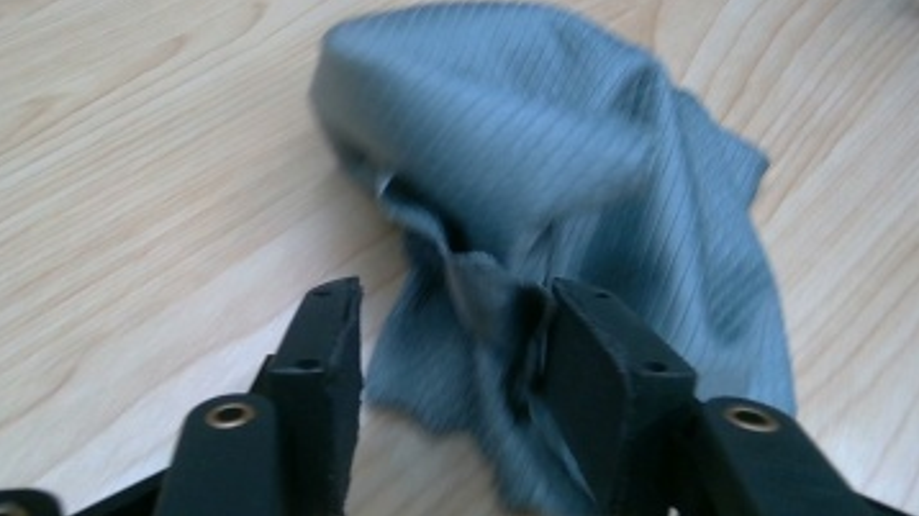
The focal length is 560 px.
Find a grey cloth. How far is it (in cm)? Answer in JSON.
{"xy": [550, 168], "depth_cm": 9.4}
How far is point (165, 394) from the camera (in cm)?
12.3
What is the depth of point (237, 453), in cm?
6.3
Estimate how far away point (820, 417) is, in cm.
12.3
